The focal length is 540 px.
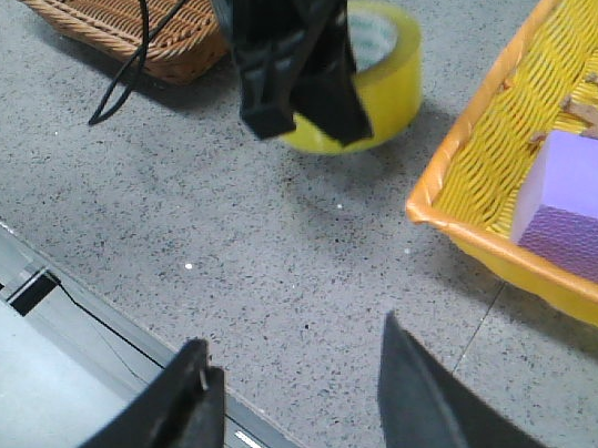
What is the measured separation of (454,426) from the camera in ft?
0.252

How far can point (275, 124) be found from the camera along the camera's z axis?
0.254 m

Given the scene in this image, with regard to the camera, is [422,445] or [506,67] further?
[506,67]

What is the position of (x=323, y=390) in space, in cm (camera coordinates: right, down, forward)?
(1.4, 9.6, 31.4)

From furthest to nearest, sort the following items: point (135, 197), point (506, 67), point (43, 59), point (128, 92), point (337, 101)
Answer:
point (43, 59), point (128, 92), point (135, 197), point (506, 67), point (337, 101)

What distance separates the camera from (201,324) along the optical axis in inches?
13.51

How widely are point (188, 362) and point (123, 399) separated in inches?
48.22

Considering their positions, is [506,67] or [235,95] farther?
[235,95]

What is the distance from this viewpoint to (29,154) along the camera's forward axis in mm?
438

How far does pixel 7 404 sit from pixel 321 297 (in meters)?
1.150

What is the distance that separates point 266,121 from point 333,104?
0.172 ft

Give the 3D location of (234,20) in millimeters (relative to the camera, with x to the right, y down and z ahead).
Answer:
(-30, -95, 257)

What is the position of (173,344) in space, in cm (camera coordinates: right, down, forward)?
(-7.7, 7.4, 33.6)

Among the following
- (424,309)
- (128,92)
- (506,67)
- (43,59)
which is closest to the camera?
(424,309)

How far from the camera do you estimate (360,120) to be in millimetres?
306

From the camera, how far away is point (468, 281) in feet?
1.152

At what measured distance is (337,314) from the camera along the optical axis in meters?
0.342

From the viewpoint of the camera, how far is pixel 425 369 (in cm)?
9.3

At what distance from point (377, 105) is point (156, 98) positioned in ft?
0.718

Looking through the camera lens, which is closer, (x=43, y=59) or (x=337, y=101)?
(x=337, y=101)

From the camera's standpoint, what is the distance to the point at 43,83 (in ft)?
1.609

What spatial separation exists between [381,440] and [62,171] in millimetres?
306

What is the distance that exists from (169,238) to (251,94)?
16.2cm
